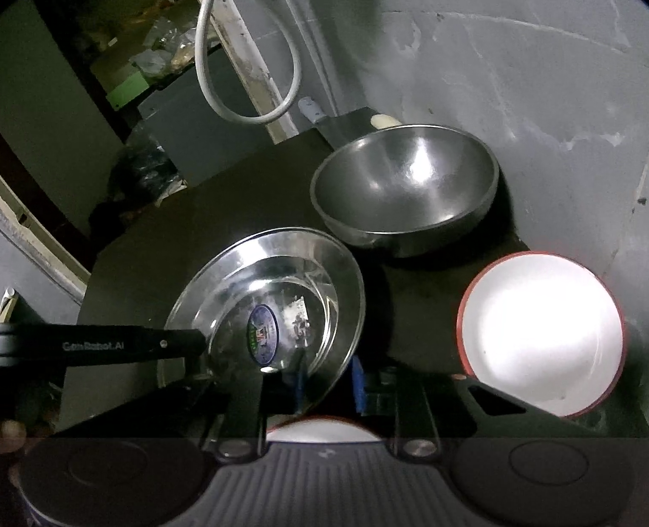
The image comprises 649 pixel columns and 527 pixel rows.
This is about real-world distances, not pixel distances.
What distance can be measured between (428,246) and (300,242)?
0.08 meters

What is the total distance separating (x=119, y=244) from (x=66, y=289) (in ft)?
1.83

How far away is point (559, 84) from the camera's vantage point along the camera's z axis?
9.3 cm

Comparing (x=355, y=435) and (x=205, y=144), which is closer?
(x=355, y=435)

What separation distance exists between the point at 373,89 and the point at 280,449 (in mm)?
379

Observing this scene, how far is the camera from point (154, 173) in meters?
1.39

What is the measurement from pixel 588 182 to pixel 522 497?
5.39 inches

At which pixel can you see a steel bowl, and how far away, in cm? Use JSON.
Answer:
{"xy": [405, 186], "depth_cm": 22.3}

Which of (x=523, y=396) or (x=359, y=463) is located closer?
(x=359, y=463)

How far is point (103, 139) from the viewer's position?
141.0 cm

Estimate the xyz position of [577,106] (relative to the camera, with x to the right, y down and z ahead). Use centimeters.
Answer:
(10.7, -6.9, 9.0)

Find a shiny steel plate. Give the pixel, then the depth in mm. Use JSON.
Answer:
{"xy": [273, 300], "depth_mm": 200}

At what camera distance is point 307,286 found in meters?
0.19

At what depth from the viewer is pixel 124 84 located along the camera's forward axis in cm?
128.7

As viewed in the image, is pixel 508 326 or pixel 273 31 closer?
pixel 508 326

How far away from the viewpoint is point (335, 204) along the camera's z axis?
0.21 meters

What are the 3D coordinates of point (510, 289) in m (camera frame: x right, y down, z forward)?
(0.086, 0.011, 0.129)

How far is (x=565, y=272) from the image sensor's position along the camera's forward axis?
119 millimetres

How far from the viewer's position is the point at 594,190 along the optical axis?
0.10 metres
